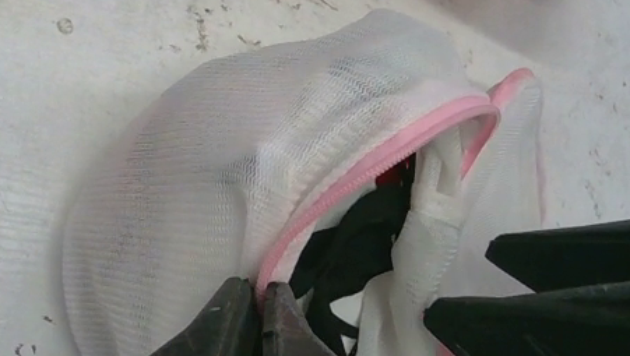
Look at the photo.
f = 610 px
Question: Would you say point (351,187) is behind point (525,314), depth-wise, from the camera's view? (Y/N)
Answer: N.

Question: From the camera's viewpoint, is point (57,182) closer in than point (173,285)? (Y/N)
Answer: N.

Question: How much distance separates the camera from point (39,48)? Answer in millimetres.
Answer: 235 millimetres.

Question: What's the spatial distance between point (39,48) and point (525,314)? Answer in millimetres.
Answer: 205 millimetres.

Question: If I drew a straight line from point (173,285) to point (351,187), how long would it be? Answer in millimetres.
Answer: 61 millimetres.

